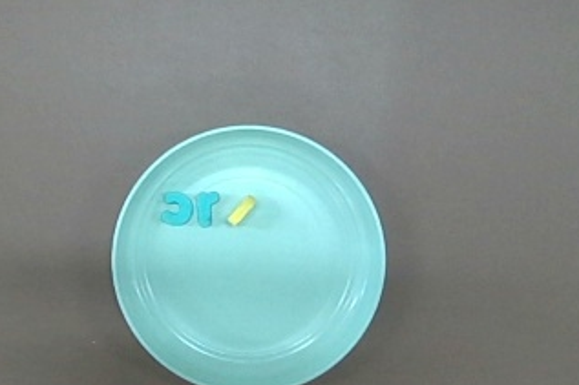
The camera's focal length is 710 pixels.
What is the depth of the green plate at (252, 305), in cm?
51.4
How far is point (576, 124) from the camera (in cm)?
52.3
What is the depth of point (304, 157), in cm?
51.1
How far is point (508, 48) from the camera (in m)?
0.520
